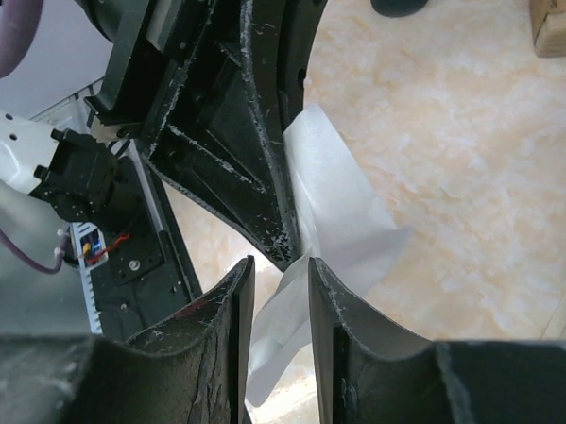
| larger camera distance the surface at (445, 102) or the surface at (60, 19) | The surface at (60, 19) |
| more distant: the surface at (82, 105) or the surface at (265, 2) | The surface at (82, 105) |
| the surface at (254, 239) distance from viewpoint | 6.5 inches |
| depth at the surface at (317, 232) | 5.8 inches |
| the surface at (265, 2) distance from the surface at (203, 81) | 1.6 inches |
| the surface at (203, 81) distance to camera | 5.8 inches |
